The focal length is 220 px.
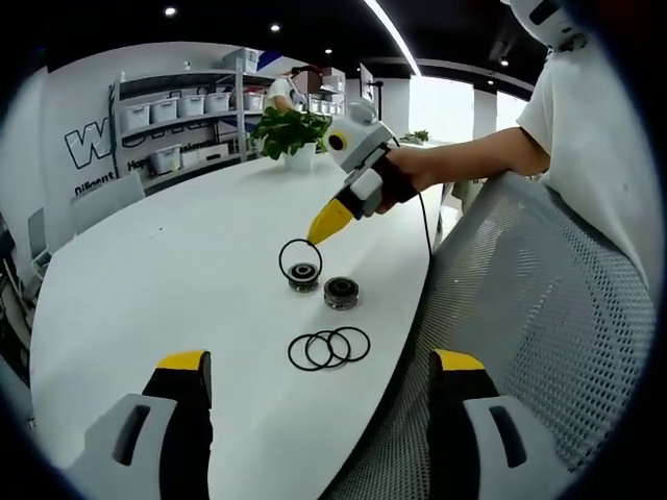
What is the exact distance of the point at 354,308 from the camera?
0.255 m

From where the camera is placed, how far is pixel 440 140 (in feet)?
14.334

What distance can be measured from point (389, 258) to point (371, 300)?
102 mm

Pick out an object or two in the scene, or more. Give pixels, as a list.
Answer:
- rings (330, 349)

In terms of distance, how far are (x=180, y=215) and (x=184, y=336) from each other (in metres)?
0.467

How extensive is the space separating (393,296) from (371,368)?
0.357 feet

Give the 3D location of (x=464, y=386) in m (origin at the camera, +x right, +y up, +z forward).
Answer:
(0.053, -0.052, 0.063)

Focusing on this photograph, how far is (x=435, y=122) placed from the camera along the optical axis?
165.35 inches

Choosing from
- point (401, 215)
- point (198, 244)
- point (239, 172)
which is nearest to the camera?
point (198, 244)

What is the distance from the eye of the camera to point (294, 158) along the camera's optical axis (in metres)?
0.872

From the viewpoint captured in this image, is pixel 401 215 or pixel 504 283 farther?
pixel 401 215

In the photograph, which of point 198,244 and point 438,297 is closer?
point 438,297

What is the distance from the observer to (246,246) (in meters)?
0.375

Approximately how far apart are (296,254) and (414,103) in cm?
576.4

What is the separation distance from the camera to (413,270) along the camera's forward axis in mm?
316

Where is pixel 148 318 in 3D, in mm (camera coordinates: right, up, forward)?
(-248, -88, 218)

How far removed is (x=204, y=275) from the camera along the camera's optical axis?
0.994ft

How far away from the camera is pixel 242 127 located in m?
2.123
